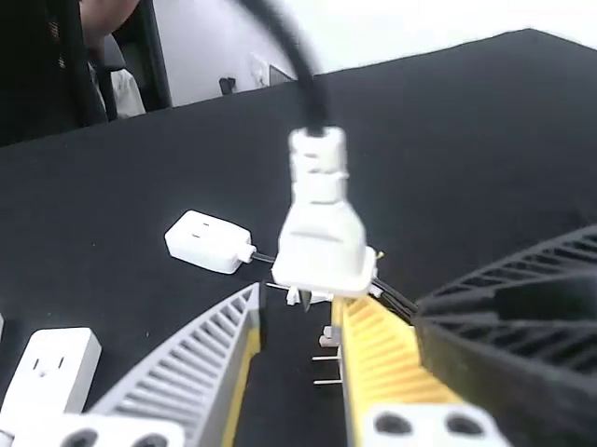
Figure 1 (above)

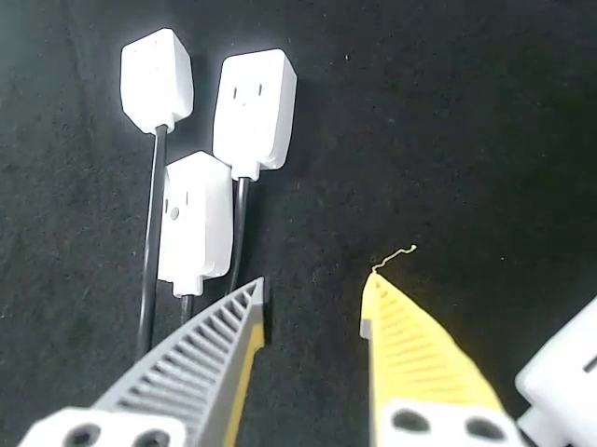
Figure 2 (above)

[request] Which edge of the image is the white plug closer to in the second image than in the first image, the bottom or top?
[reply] Top
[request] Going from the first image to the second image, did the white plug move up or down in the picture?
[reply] Up
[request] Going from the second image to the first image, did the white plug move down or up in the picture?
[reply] Down
